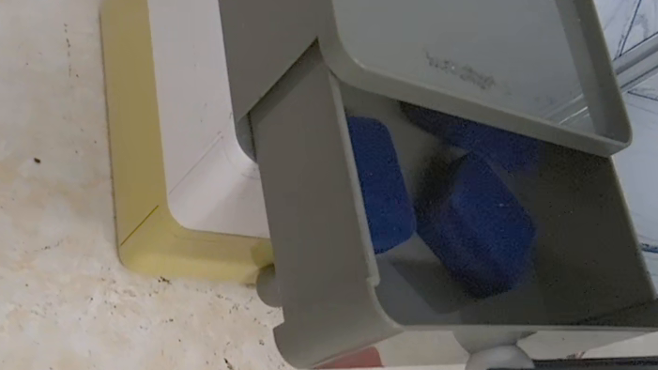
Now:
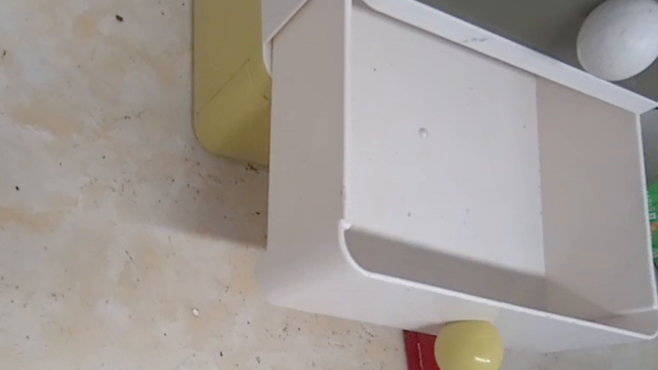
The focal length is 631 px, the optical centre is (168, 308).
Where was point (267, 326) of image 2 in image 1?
out of view
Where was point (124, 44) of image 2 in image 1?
[42, 181]
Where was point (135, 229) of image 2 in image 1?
[57, 346]
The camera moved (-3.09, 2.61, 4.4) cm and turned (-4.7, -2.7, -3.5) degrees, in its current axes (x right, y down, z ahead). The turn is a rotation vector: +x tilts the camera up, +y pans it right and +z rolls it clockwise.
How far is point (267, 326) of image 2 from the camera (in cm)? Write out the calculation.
Same point in image 1: out of view, so can't triangulate
Depth ~ 36.2 cm
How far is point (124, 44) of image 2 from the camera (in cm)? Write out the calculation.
Same point in image 1: (42, 181)
Lens distortion: small, but non-square pixels can throw off triangulation
Depth ~ 35.2 cm
